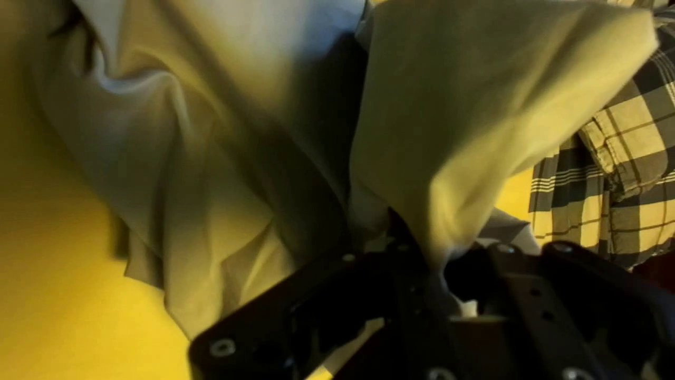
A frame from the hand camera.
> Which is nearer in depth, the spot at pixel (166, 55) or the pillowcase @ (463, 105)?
The pillowcase @ (463, 105) is nearer the lens.
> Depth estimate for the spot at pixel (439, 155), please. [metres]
About 0.119 metres.
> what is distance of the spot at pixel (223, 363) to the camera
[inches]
Approximately 3.2 inches.
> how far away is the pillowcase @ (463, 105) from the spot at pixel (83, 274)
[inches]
Looks like 7.8 inches.
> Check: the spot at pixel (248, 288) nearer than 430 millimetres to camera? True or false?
True.
